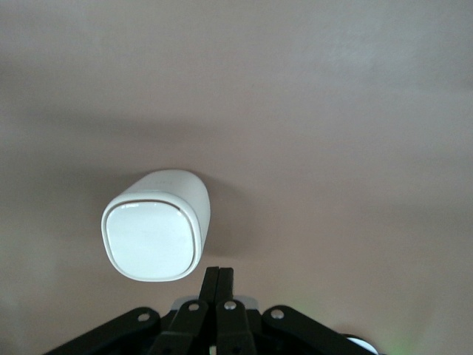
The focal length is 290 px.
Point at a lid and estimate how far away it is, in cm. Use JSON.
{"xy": [150, 236], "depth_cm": 36.0}
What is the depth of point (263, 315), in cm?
11.1
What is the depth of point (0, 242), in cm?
53.1
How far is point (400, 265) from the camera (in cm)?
51.5
